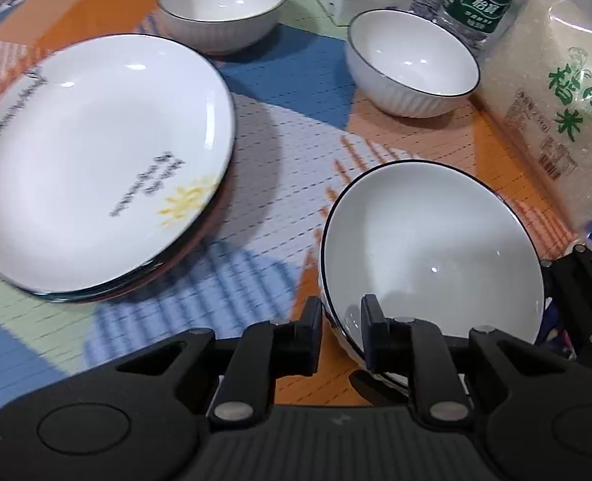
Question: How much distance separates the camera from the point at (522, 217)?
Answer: 28 cm.

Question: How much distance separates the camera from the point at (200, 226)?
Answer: 20 cm.

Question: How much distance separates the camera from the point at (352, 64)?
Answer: 26 cm.

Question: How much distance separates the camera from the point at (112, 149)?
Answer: 23 cm.

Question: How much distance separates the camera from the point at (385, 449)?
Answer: 5 cm.

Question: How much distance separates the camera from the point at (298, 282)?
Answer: 23 cm.

